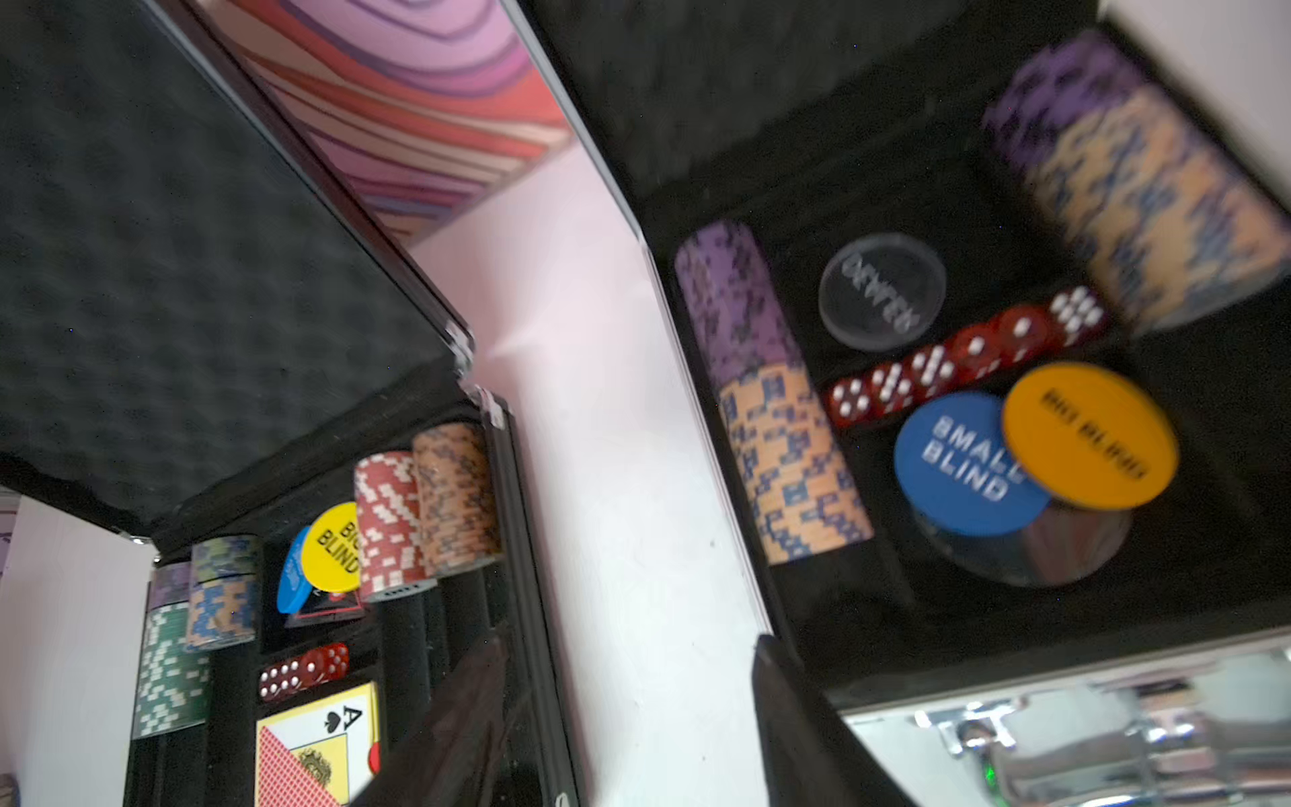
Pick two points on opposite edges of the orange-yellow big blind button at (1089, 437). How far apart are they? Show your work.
Actual span ≈ 4.6 cm
Edges: (1042, 485), (1139, 388)
Span in pixels = √((1139 - 1042)² + (485 - 388)²) = 137 px
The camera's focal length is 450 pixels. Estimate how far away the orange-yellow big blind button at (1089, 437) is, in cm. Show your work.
Distance from the camera = focal length × actual span / span in pixels = 450 × 4.6 / 137 = 15.1 cm
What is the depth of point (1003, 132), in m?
0.185
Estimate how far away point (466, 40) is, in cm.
28.8
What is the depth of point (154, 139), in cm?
18.4
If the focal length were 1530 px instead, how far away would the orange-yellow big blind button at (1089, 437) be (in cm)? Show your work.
Distance from the camera = focal length × actual span / span in pixels = 1530 × 4.6 / 137 = 51.4 cm
